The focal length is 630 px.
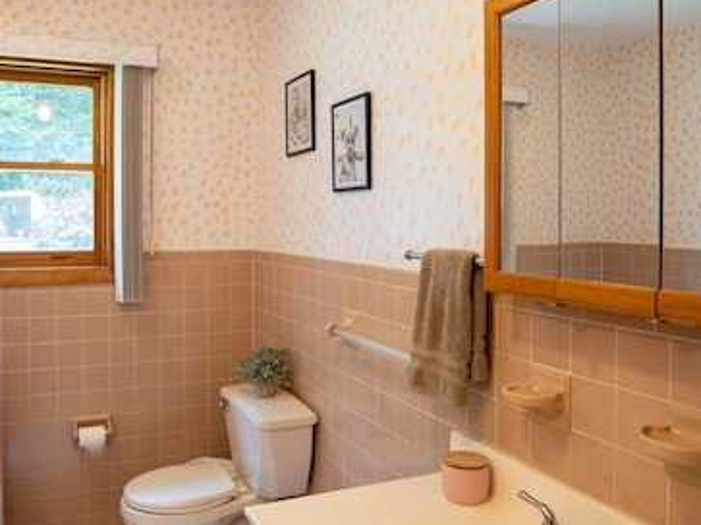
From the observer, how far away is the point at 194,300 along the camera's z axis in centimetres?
296

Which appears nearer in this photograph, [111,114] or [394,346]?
[394,346]

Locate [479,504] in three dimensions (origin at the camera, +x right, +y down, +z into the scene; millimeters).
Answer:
(293, 557, 1531)

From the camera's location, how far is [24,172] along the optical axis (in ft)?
8.74

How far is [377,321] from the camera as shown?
81.2 inches

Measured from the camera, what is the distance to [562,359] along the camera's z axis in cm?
138

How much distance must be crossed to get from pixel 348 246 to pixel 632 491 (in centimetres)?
123

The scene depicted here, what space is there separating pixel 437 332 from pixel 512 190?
1.36ft

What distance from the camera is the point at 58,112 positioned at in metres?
2.72

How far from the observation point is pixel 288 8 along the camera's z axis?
2.67 meters

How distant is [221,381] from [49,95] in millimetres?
1553

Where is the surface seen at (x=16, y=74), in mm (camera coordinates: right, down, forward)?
(-1475, -830, 2611)

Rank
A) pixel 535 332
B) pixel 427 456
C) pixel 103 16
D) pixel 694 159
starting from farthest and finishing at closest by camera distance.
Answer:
1. pixel 103 16
2. pixel 427 456
3. pixel 535 332
4. pixel 694 159

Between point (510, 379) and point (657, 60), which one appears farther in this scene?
point (510, 379)

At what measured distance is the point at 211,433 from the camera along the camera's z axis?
3037 mm

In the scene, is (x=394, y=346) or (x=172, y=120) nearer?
(x=394, y=346)

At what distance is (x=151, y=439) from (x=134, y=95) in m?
1.58

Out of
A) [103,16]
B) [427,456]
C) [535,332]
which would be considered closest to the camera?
[535,332]

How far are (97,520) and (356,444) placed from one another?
1411 mm

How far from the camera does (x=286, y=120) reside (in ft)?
8.77

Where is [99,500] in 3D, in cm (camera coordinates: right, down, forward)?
(-114, 108, 283)

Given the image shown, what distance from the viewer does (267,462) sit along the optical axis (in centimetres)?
244

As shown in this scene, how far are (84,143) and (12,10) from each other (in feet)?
2.06
